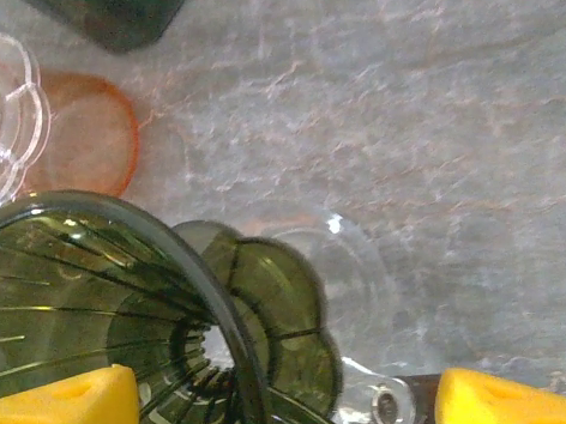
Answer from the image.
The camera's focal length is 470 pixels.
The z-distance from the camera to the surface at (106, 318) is 155 mm.
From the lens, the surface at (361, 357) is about 268 mm away.
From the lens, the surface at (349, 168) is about 276 mm away.
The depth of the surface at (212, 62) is 312 mm.
